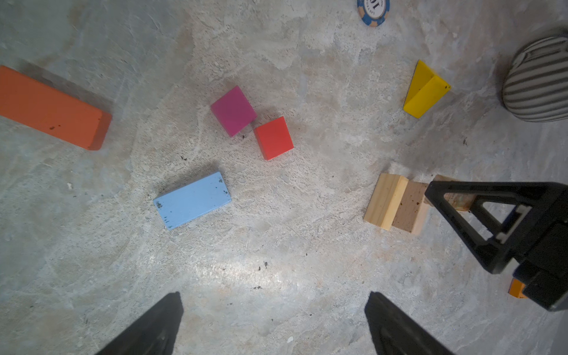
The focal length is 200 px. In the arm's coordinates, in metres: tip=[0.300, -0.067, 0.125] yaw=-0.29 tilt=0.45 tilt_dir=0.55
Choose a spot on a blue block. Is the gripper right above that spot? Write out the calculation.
Blue block: pixel (200, 197)
Where the gripper would land: (237, 225)
Offset right in the image ≈ -0.035 m
Offset up in the image ≈ 0.032 m
Image right, in the arm's axes = (cos(yaw), sin(yaw)) = (cos(-0.29), sin(-0.29)) = (0.958, -0.286)
Image up, in the arm's axes = (-sin(yaw), cos(yaw)) = (0.286, 0.958)
Move = offset right × image right + offset up × image up = -0.035 × (0.958, -0.286) + 0.032 × (0.286, 0.958) = (-0.024, 0.041) m
Target = tip + move = (0.300, -0.067) + (-0.024, 0.041) = (0.276, -0.026) m
Length of the move = √((-0.024)² + 0.041²) = 0.048 m
Lined up (within 0.02 m)? 0.048 ≥ 0.02, so no
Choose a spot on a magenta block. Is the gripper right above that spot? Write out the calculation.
Magenta block: pixel (233, 111)
Where the gripper would land: (237, 225)
Offset right in the image ≈ -0.003 m
Offset up in the image ≈ 0.102 m
Image right, in the arm's axes = (cos(yaw), sin(yaw)) = (cos(-0.29), sin(-0.29)) = (0.958, -0.286)
Image up, in the arm's axes = (-sin(yaw), cos(yaw)) = (0.286, 0.958)
Move = offset right × image right + offset up × image up = -0.003 × (0.958, -0.286) + 0.102 × (0.286, 0.958) = (0.026, 0.099) m
Target = tip + move = (0.300, -0.067) + (0.026, 0.099) = (0.326, 0.032) m
Length of the move = √(0.026² + 0.099²) = 0.102 m
Lined up (within 0.02 m)? 0.102 ≥ 0.02, so no
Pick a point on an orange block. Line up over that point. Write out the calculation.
Orange block: pixel (38, 106)
Where the gripper would land: (237, 225)
Offset right in the image ≈ -0.137 m
Offset up in the image ≈ 0.099 m
Image right, in the arm's axes = (cos(yaw), sin(yaw)) = (cos(-0.29), sin(-0.29)) = (0.958, -0.286)
Image up, in the arm's axes = (-sin(yaw), cos(yaw)) = (0.286, 0.958)
Move = offset right × image right + offset up × image up = -0.137 × (0.958, -0.286) + 0.099 × (0.286, 0.958) = (-0.103, 0.134) m
Target = tip + move = (0.300, -0.067) + (-0.103, 0.134) = (0.197, 0.067) m
Length of the move = √((-0.103)² + 0.134²) = 0.169 m
Already lined up (within 0.02 m)? 0.169 ≥ 0.02, so no
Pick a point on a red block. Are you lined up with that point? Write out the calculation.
Red block: pixel (273, 135)
Where the gripper would land: (237, 225)
Offset right in the image ≈ 0.033 m
Offset up in the image ≈ 0.085 m
Image right, in the arm's axes = (cos(yaw), sin(yaw)) = (cos(-0.29), sin(-0.29)) = (0.958, -0.286)
Image up, in the arm's axes = (-sin(yaw), cos(yaw)) = (0.286, 0.958)
Move = offset right × image right + offset up × image up = 0.033 × (0.958, -0.286) + 0.085 × (0.286, 0.958) = (0.056, 0.072) m
Target = tip + move = (0.300, -0.067) + (0.056, 0.072) = (0.356, 0.005) m
Length of the move = √(0.056² + 0.072²) = 0.091 m
Lined up (within 0.02 m)? 0.091 ≥ 0.02, so no
